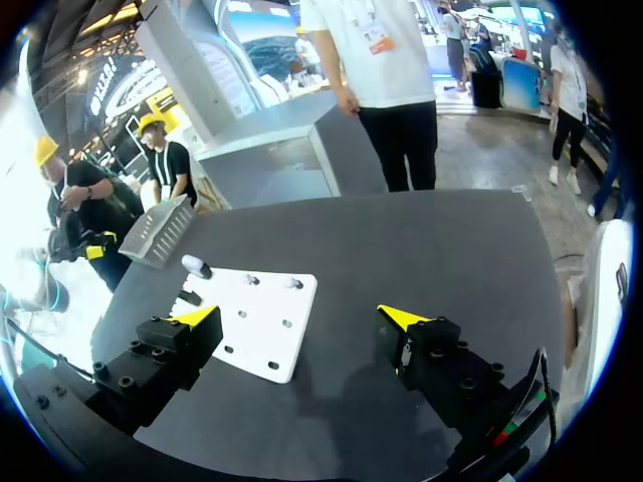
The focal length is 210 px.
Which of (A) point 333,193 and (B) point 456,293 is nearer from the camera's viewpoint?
(B) point 456,293

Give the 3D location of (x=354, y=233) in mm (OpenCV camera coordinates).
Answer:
(73, -3, 340)

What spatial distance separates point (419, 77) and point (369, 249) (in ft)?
2.13

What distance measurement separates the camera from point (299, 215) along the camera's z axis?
42.2 centimetres

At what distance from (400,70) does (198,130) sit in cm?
290.7

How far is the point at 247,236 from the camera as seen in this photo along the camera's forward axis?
0.44 meters

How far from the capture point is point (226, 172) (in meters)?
1.47

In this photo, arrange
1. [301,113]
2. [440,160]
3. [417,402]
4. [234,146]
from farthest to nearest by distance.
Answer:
[440,160] → [234,146] → [301,113] → [417,402]

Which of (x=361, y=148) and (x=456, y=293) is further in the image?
(x=361, y=148)

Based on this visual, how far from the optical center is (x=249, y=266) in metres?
0.38

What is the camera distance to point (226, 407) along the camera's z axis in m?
0.21

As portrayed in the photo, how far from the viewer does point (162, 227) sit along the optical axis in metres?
0.49

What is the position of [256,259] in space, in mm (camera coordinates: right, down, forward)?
(-96, 45, 383)

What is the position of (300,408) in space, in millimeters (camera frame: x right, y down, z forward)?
(-9, 203, 188)

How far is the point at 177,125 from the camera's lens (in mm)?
3515

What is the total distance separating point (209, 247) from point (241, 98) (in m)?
3.23

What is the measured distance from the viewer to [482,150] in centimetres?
132.7

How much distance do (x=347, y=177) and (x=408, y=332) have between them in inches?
41.13

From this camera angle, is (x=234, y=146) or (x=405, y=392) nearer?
(x=405, y=392)

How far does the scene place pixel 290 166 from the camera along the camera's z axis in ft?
3.93

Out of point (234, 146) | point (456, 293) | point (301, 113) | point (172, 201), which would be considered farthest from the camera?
point (234, 146)

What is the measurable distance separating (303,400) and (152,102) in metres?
5.25

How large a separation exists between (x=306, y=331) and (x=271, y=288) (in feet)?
0.30
